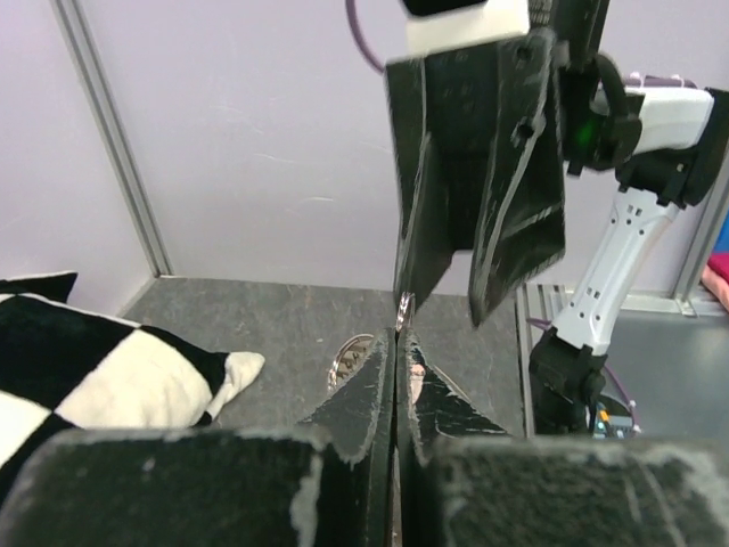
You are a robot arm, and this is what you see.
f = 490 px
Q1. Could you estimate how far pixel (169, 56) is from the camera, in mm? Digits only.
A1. 816

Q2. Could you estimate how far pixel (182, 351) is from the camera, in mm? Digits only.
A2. 666

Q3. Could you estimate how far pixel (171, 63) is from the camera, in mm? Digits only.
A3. 821

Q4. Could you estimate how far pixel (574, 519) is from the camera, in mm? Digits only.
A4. 29

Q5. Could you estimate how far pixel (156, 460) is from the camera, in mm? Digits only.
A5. 33

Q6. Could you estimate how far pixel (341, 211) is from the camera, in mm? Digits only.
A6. 908

